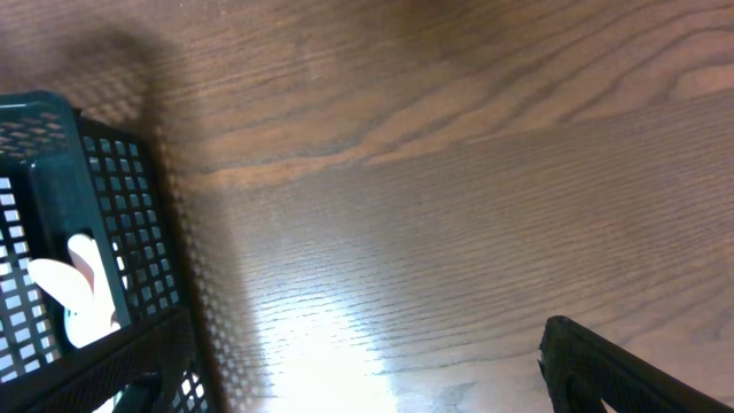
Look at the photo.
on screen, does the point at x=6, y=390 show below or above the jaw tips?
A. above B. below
B
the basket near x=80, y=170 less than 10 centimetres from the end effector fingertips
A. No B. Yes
A
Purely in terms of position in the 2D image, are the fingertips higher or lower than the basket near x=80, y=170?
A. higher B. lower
B
